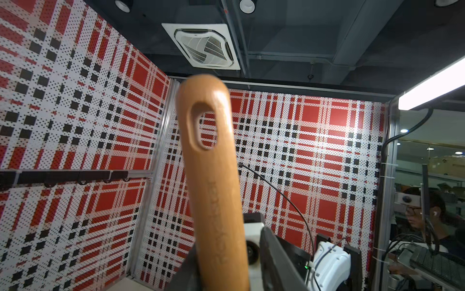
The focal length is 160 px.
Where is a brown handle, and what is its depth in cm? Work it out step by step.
Location: (225, 214)
Endpoints: (188, 186), (238, 181)
Size in the image = √((238 - 188)² + (186 - 181)²) = 50 px
True size ≈ 2.0 cm
Distance = focal length × true size / size in the image = 160 × 2.0 / 50 = 6.4 cm
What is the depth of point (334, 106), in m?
0.717
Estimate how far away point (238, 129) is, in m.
0.803
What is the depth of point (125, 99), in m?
0.661
